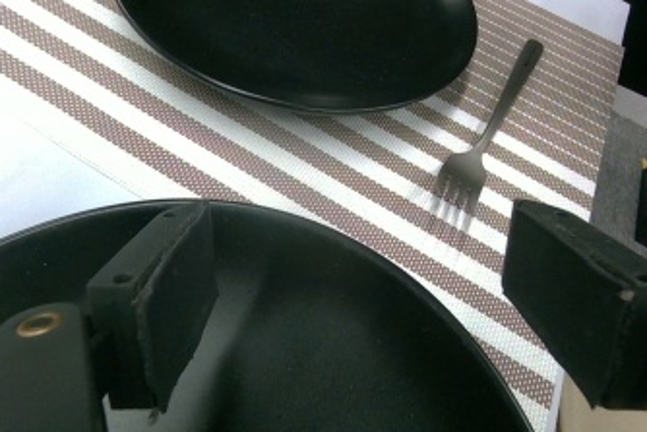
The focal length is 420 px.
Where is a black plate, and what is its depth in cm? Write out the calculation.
Pixel: (328, 39)
Endpoints: (146, 39), (475, 39)
Size in pixels = 475 - 146 = 329 px
Real size ≈ 17.9 cm
Distance from the camera = focal length * real size / size in pixels = 420 * 17.9 / 329 = 22.9 cm
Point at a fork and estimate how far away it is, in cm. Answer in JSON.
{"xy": [462, 175], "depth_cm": 22.2}
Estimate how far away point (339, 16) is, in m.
0.260
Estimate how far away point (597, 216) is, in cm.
117.7
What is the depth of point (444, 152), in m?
0.230
